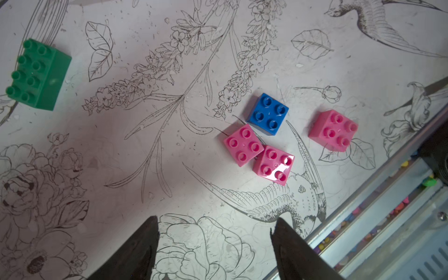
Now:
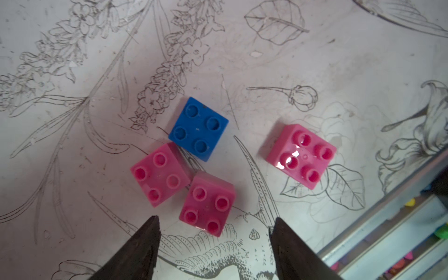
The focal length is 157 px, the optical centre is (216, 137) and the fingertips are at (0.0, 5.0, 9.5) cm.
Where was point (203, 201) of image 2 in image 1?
[275, 160]
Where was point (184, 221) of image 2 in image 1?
[262, 175]
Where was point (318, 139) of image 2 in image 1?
[347, 118]
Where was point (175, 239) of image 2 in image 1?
[245, 195]
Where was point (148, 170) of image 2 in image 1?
[238, 140]
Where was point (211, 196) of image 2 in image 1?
[280, 157]
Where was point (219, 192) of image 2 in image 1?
[284, 155]
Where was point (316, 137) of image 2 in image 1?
[345, 117]
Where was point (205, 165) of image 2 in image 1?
[267, 140]
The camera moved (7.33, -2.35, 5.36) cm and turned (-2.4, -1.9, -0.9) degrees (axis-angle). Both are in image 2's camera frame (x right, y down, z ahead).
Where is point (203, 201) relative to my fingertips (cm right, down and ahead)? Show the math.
In image 1: (275, 160)
Lens distortion: small
Without the rotation = (275, 160) rotated by (2.4, 1.9, 0.9) degrees = (280, 155)
Parallax in x = 280 - 203 = 77 px
Pixels from centre = 280 - 216 = 64 px
Depth = (focal length * move right - pixels from centre * move ahead) / parallax = (157 * 7.33 - 64 * 5.36) / 77 = (1150.81 - 343.04) / 77 = 807.77 / 77 = 10.5 cm
Right of the camera: about -0.9 cm
Down from the camera: about 4.1 cm
Offset = (right, down, depth) - fingertips = (-0.9, 4.1, 10.5) - (0.0, 5.0, 9.5) = (-0.9, -0.9, 1.0) cm
Between the fingers? maybe
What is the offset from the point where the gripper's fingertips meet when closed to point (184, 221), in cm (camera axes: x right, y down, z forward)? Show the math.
In image 1: (262, 175)
Lens distortion: small
Without the rotation = (262, 175) rotated by (2.4, 1.9, 0.9) degrees = (267, 169)
Parallax in x = 267 - 184 = 83 px
Pixels from centre = 267 - 216 = 51 px
Depth = (focal length * move right - pixels from centre * move ahead) / parallax = (157 * 7.33 - 51 * 5.36) / 83 = (1150.81 - 273.36) / 83 = 877.45 / 83 = 10.6 cm
Right of the camera: about -2.2 cm
Down from the camera: about 5.3 cm
Offset = (right, down, depth) - fingertips = (-2.2, 5.3, 10.6) - (0.0, 5.0, 9.5) = (-2.2, 0.3, 1.1) cm
Between the fingers? maybe
